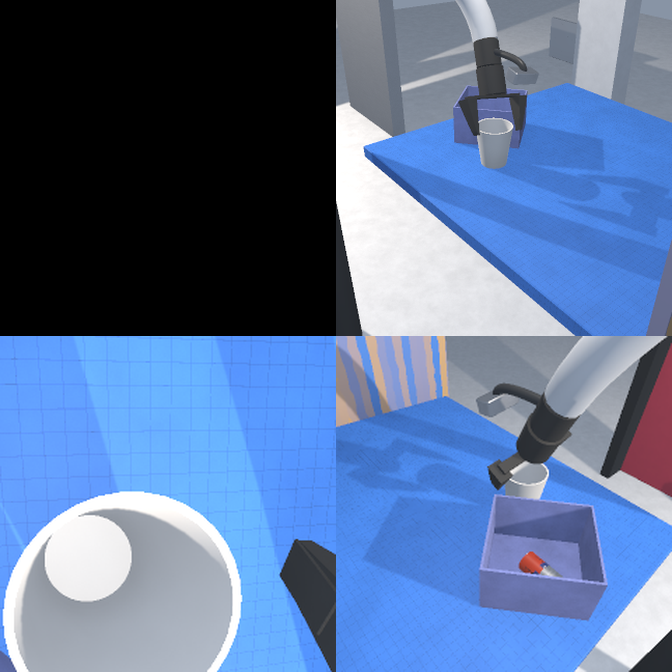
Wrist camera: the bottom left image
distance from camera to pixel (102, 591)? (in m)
0.188 m or so.
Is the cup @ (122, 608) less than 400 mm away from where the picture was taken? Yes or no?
Yes
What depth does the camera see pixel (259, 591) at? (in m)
I'd estimate 0.231 m.
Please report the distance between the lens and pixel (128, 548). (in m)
0.192 m from the camera.
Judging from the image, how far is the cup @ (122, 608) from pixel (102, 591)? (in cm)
About 2.0 cm apart.
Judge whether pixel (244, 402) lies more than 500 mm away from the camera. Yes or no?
No
